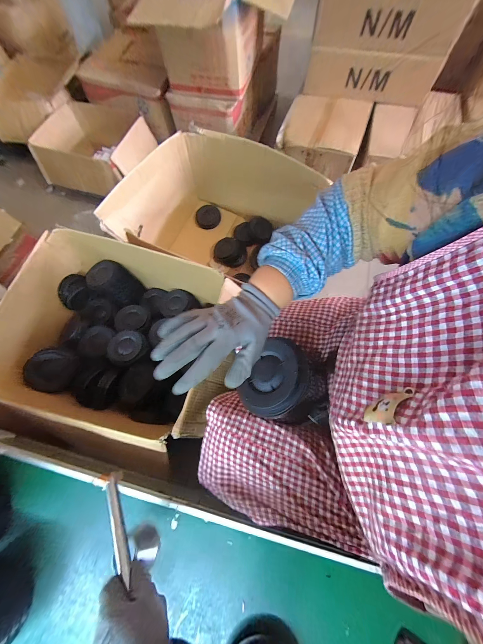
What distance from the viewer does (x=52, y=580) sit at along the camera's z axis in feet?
1.252

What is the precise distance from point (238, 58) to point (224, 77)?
150 millimetres

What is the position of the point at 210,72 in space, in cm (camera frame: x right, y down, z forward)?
(-18.1, -143.7, 124.9)

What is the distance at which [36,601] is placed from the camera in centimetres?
37.4

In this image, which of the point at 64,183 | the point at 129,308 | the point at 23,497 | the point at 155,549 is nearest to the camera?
the point at 155,549

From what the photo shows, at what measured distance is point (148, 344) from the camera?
749 mm

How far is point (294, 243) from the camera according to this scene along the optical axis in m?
0.286

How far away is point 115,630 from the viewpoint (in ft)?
0.758

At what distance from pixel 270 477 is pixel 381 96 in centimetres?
209.9

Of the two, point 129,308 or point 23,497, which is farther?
point 129,308

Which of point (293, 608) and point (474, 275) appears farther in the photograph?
point (293, 608)

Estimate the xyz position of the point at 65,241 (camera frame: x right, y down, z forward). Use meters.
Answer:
(-0.571, -0.262, 0.704)

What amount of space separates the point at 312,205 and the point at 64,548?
1.133 m

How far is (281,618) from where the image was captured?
355 millimetres

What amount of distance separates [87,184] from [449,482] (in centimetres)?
202.0

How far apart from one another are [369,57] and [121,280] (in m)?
1.780

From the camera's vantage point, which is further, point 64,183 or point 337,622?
point 64,183

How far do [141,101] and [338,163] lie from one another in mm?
1255

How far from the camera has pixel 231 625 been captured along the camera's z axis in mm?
352

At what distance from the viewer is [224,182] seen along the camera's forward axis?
42.49 inches

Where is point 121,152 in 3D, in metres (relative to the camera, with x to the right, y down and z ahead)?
(-0.704, -0.995, 1.276)

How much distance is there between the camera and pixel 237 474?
0.351 meters

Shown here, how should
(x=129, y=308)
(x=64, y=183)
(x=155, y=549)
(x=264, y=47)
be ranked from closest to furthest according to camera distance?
(x=155, y=549) → (x=129, y=308) → (x=64, y=183) → (x=264, y=47)
